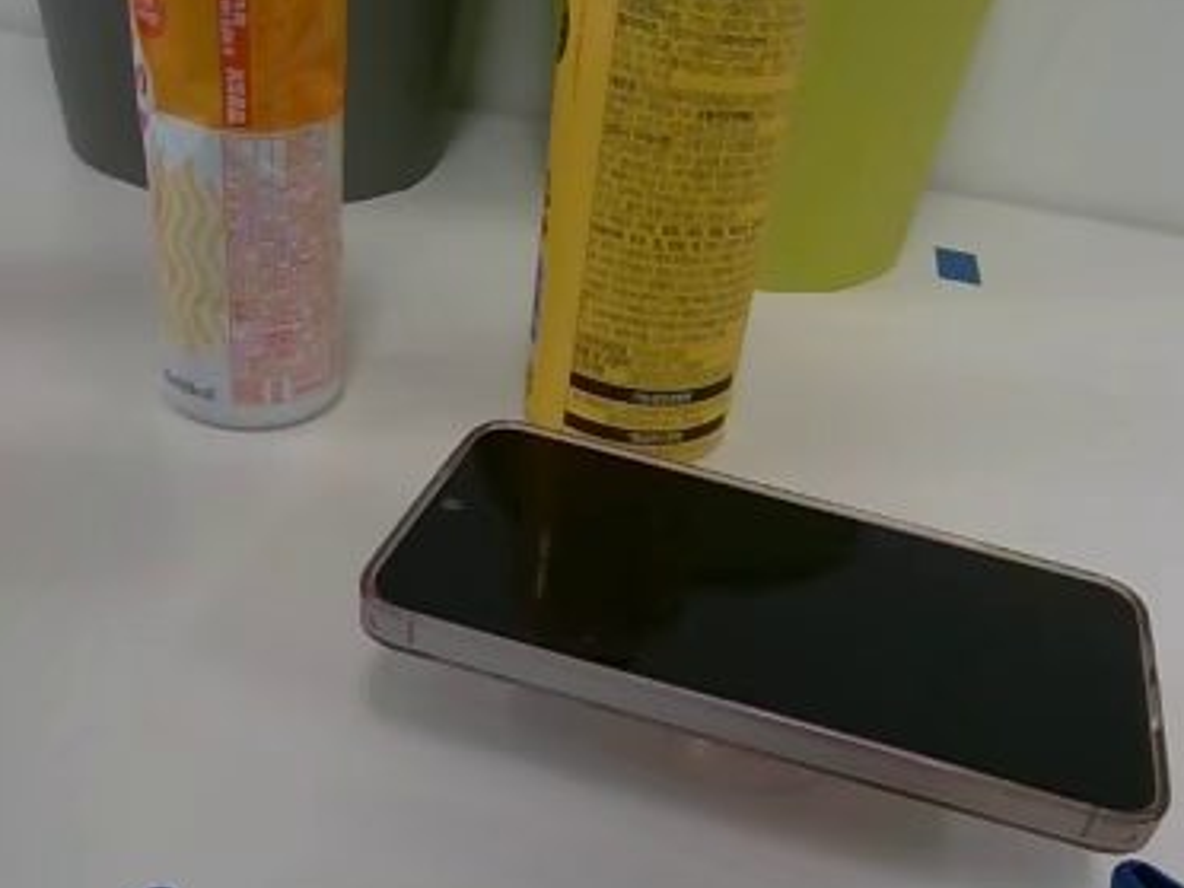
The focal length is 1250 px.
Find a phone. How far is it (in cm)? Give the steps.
Position in the image: (972, 679)
Opposite edges: (407, 516), (1160, 731)
Apparent size = √((1160 - 407)² + (731 - 516)²) = 783 px
Actual size ≈ 16.2 cm
Distance from the camera = focal length · actual size / apparent size = 1250 · 16.2 / 783 = 25.9 cm
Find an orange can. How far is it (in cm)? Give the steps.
Position in the image: (237, 33)
Opposite edges: (148, 157), (342, 157)
Apparent size = 342 - 148 = 194 px
Actual size ≈ 4.9 cm
Distance from the camera = focal length · actual size / apparent size = 1250 · 4.9 / 194 = 31.6 cm
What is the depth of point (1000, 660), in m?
0.261
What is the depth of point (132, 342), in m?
0.391
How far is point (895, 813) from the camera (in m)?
0.274
